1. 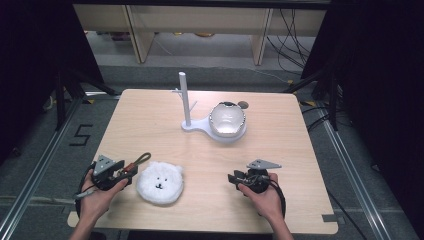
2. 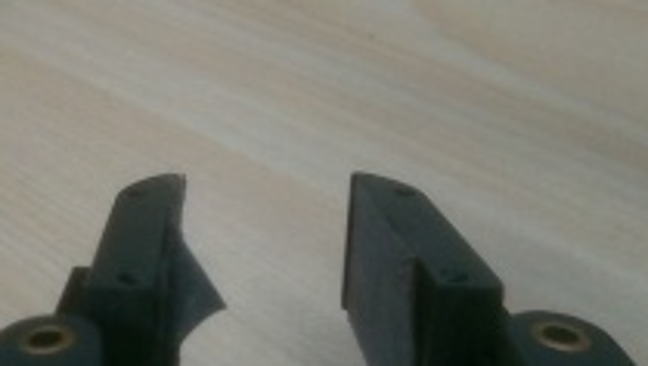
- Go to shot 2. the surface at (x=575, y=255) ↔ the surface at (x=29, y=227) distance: 11.8 centimeters.
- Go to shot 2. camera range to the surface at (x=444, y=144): 15.0 centimeters.
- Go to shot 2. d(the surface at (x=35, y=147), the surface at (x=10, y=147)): 0.8 centimeters.
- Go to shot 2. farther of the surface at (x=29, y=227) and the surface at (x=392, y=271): The surface at (x=29, y=227).
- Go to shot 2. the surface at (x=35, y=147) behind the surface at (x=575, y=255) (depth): 3.7 centimeters.
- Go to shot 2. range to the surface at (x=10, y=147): 17.0 centimeters.
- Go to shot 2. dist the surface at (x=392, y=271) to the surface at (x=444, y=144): 6.8 centimeters.
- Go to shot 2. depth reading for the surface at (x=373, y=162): 15.0 centimeters.
